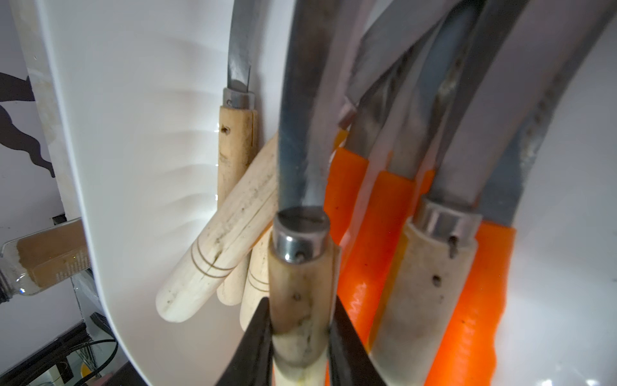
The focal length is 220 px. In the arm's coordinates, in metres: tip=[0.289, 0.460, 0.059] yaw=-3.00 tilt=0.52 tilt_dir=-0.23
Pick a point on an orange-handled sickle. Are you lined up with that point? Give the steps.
Orange-handled sickle: pixel (466, 359)
Going straight down, the gripper lands at: (331, 263)
Error right in the image ≈ 0.065 m
Error up in the image ≈ -0.017 m
Image right, in the arm's axes = (cos(yaw), sin(yaw)) = (cos(-3.00), sin(-3.00)) = (-0.990, -0.141)
Image up, in the arm's axes = (-sin(yaw), cos(yaw)) = (0.141, -0.990)
Move = error right × image right + error up × image up = 0.065 × (-0.990, -0.141) + (-0.017) × (0.141, -0.990) = (-0.067, 0.008) m
New position = tip + move = (0.289, 0.460) + (-0.067, 0.008) = (0.222, 0.468) m
Length of the move = √((-0.067)² + 0.008²) = 0.067 m
Lined up (within 0.02 m)? 0.067 ≥ 0.02, so no
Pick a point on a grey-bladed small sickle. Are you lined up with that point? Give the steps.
Grey-bladed small sickle: pixel (241, 71)
Going straight down, the gripper lands at: (331, 263)
Error right in the image ≈ -0.050 m
Error up in the image ≈ 0.097 m
Image right, in the arm's axes = (cos(yaw), sin(yaw)) = (cos(-3.00), sin(-3.00)) = (-0.990, -0.141)
Image up, in the arm's axes = (-sin(yaw), cos(yaw)) = (0.141, -0.990)
Move = error right × image right + error up × image up = -0.050 × (-0.990, -0.141) + 0.097 × (0.141, -0.990) = (0.063, -0.089) m
New position = tip + move = (0.289, 0.460) + (0.063, -0.089) = (0.352, 0.371) m
Length of the move = √(0.063² + (-0.089)²) = 0.109 m
Lined up (within 0.02 m)? 0.109 ≥ 0.02, so no
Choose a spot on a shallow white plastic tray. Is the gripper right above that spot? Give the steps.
Shallow white plastic tray: pixel (138, 55)
Going straight down, the gripper lands at: (331, 263)
Error right in the image ≈ -0.077 m
Error up in the image ≈ 0.100 m
Image right, in the arm's axes = (cos(yaw), sin(yaw)) = (cos(-3.00), sin(-3.00)) = (-0.990, -0.141)
Image up, in the arm's axes = (-sin(yaw), cos(yaw)) = (0.141, -0.990)
Move = error right × image right + error up × image up = -0.077 × (-0.990, -0.141) + 0.100 × (0.141, -0.990) = (0.090, -0.088) m
New position = tip + move = (0.289, 0.460) + (0.090, -0.088) = (0.379, 0.372) m
Length of the move = √(0.090² + (-0.088)²) = 0.126 m
Lined up (within 0.02 m)? 0.126 ≥ 0.02, so no
